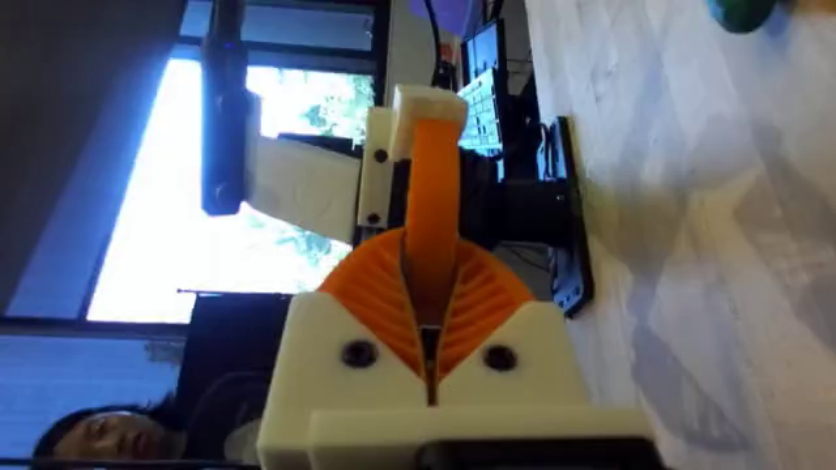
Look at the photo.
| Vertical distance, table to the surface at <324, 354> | 7.5 in. |
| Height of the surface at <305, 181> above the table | 9.3 in. |
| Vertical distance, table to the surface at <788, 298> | 0.0 in. |
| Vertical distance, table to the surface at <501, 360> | 6.2 in. |
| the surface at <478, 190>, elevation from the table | 4.1 in. |
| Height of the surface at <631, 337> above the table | 0.0 in. |
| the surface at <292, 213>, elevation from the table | 9.6 in. |
